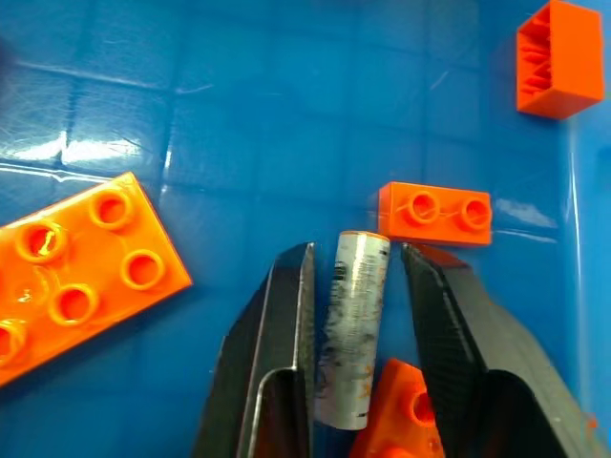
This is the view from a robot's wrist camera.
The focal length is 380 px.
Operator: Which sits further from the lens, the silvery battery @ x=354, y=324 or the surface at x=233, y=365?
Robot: That's the silvery battery @ x=354, y=324.
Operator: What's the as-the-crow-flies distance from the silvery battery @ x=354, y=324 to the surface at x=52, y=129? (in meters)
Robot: It's about 0.099 meters.
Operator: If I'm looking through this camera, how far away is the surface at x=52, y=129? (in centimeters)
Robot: It's roughly 10.4 centimeters from the lens.
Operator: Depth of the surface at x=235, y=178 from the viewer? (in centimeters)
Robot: The surface at x=235, y=178 sits about 11.2 centimeters away.
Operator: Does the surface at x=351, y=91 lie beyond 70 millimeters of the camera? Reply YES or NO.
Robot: YES
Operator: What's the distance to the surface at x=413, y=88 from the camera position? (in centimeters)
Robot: Maybe 13.3 centimeters.
